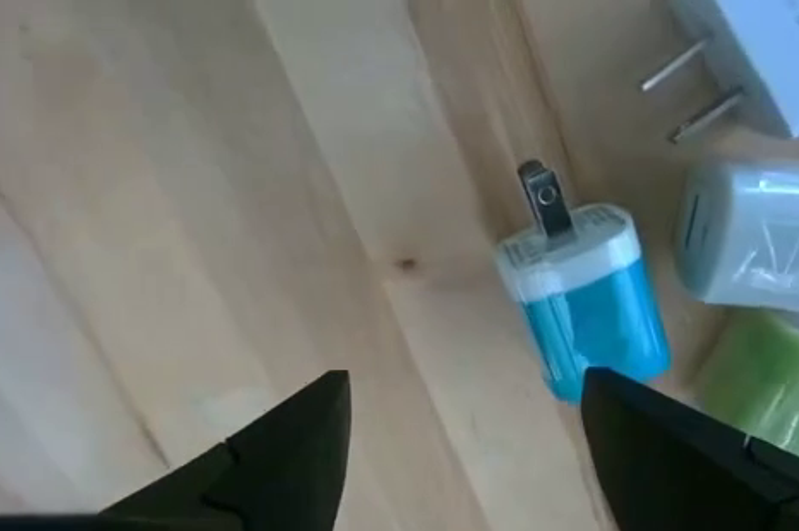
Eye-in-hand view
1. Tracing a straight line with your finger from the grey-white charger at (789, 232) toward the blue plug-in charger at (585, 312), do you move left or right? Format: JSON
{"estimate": "left"}
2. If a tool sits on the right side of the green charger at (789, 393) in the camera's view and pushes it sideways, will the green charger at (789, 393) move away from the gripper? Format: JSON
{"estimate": "no"}
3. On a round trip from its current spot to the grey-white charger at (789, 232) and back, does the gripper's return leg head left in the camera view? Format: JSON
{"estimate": "yes"}
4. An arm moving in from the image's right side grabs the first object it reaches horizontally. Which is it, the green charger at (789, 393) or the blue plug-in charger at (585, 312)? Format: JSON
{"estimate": "the green charger"}
